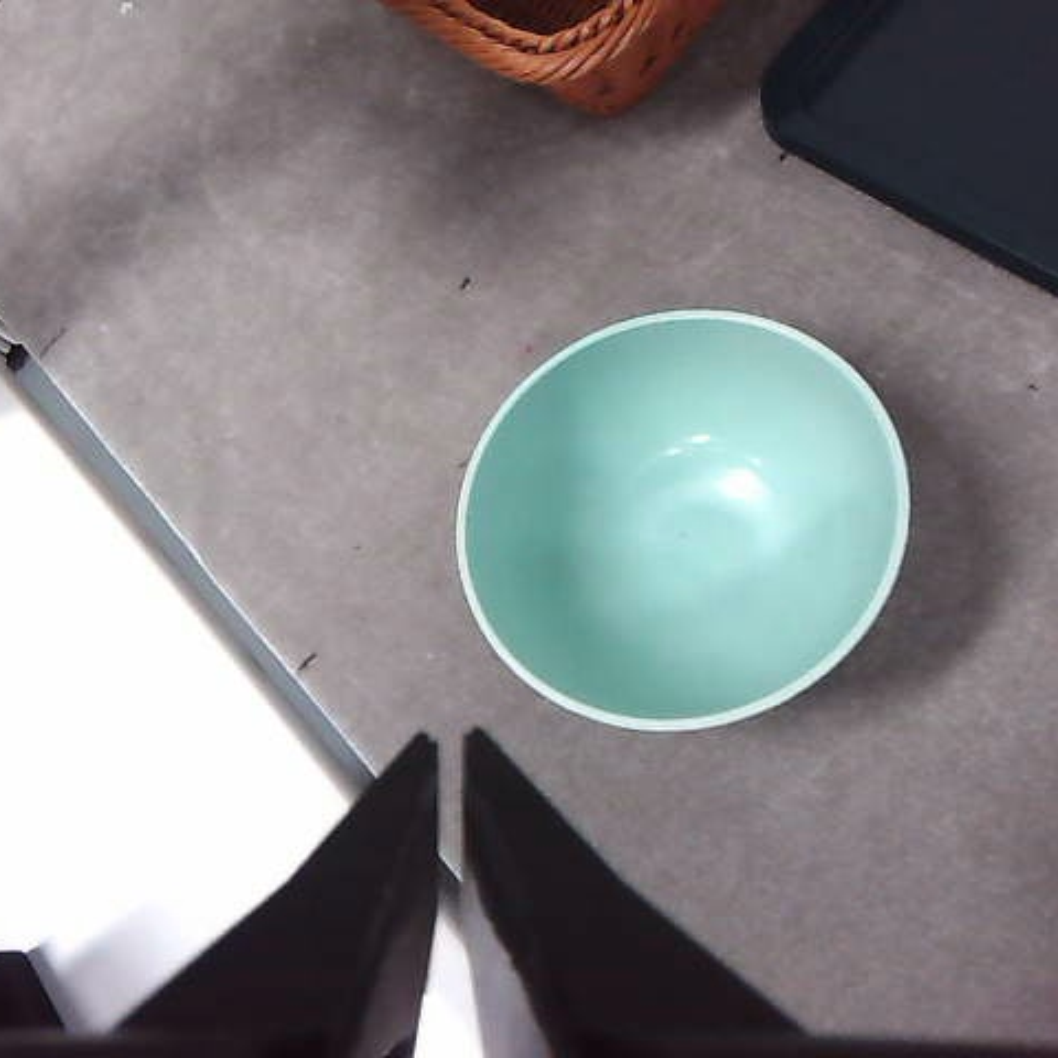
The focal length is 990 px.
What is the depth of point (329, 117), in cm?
44.7
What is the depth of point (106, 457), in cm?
43.6
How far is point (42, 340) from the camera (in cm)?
47.4
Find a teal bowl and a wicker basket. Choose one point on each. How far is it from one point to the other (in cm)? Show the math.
Teal bowl: pixel (684, 505), depth ≈ 31.8 cm
Wicker basket: pixel (600, 54), depth ≈ 32.3 cm
Gap across the image ≈ 14.9 cm
Depth gap = 32.3 - 31.8 = 0.5 cm
Straight-line distance = √(gap across the image² + depth gap²) = √(14.9² + 0.5²) = 14.9 cm
